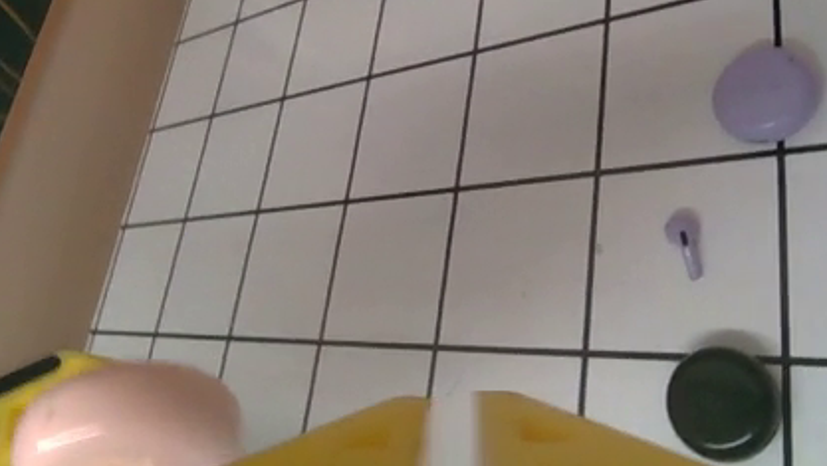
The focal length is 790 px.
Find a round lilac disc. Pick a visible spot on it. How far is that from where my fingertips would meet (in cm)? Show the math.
Where the fingertips would meet: pixel (455, 434), depth ≈ 9.3 cm
Round lilac disc: pixel (766, 96), depth ≈ 37.7 cm
Forward = object depth - fingertip depth = 37.7 - 9.3 = 28.4 cm
Right of the fingertips ≈ 15.6 cm
Down from the fingertips ≈ -5.8 cm
Distance = √(forward² + right² + down²) = √(28.4² + 15.6² + (-5.8)²) = 32.9 cm
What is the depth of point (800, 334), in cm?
34.6
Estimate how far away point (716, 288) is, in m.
0.377
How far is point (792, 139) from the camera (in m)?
0.381
